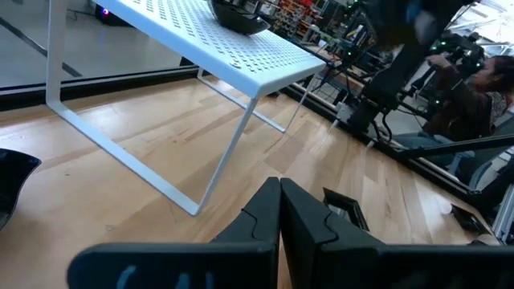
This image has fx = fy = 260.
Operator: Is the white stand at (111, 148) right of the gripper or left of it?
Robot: I'm going with left.
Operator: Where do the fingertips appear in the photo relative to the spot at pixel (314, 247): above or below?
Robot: The fingertips appear above the spot at pixel (314, 247) in the photo.
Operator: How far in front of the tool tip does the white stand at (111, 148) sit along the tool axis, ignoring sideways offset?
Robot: Something like 17.2 centimeters.
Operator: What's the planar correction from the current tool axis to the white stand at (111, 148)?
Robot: Go 17.4 centimeters left and 4.3 centimeters down.
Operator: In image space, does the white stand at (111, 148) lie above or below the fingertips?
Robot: The white stand at (111, 148) appears above the fingertips in the frame.
